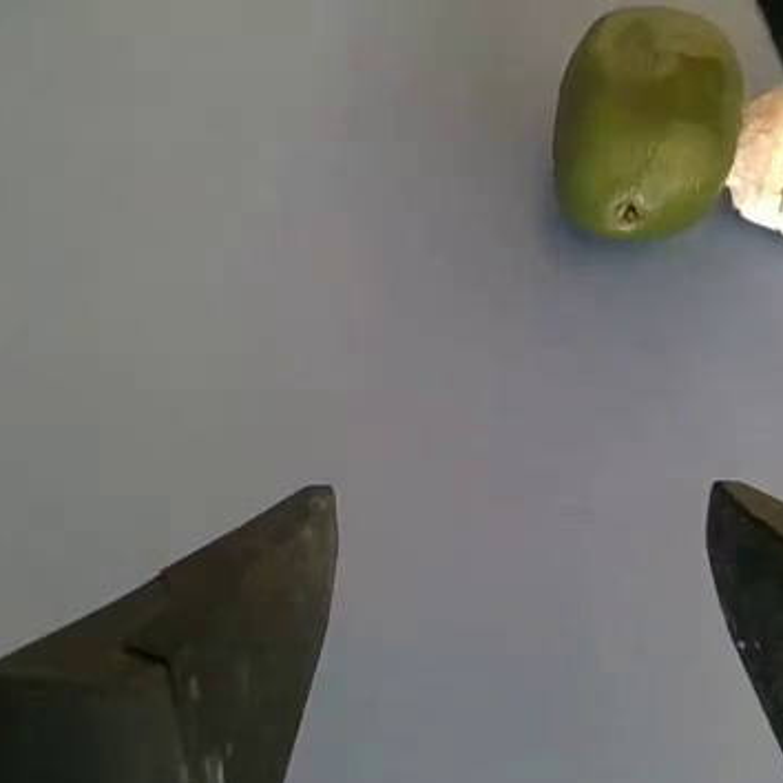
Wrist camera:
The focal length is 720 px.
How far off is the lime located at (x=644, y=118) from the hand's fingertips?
~120 millimetres
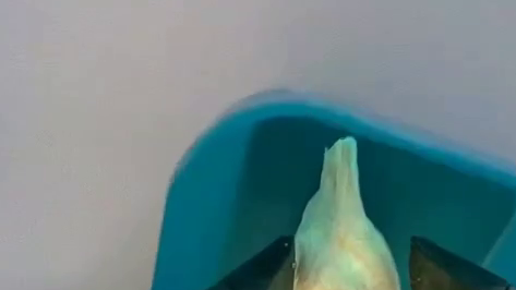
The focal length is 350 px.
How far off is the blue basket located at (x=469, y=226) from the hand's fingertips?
~67 millimetres
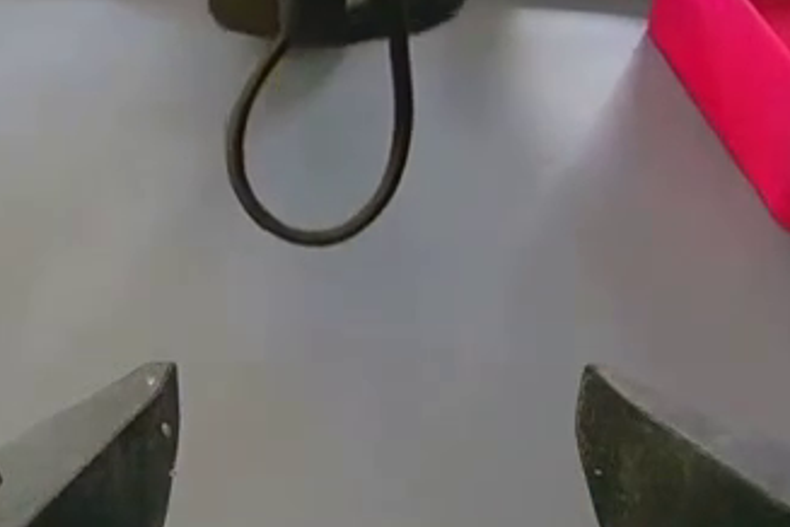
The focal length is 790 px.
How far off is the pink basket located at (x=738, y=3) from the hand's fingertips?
~323 millimetres
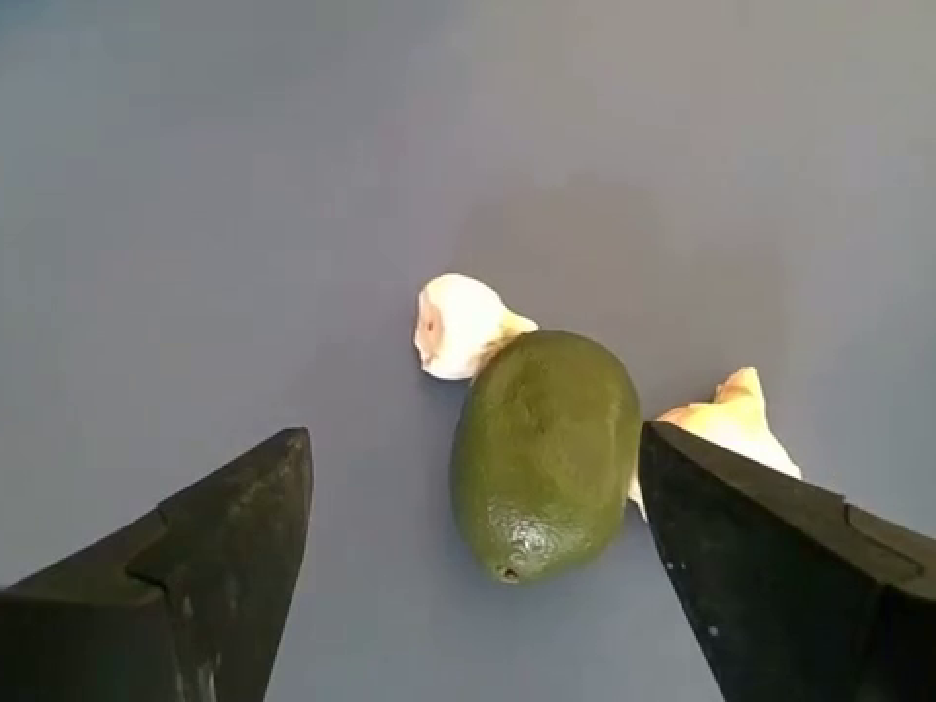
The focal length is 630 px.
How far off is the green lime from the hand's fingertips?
~52 millimetres
